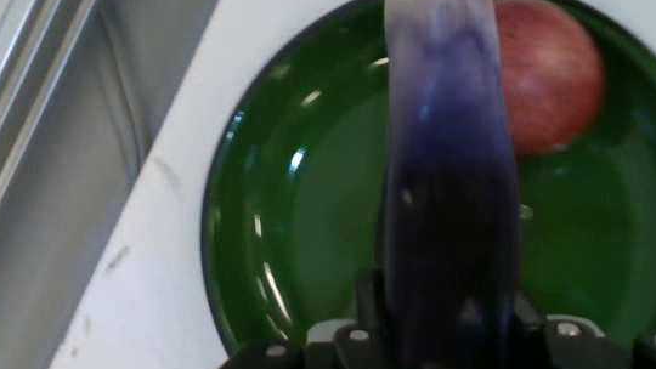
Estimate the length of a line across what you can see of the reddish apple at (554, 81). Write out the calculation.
Actual size ≈ 6.1 cm
Edges: (546, 0), (561, 146)
Apparent size = √((561 − 546)² + (146 − 0)²) = 147 px
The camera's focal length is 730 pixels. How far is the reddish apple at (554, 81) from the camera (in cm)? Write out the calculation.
Distance = focal length × actual size / apparent size = 730 × 6.1 / 147 = 30.3 cm
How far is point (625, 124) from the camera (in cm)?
32.2
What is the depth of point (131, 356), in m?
0.394
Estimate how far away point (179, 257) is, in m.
0.396
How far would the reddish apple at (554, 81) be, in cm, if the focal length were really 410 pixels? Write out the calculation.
Distance = focal length × actual size / apparent size = 410 × 6.1 / 147 = 17.0 cm
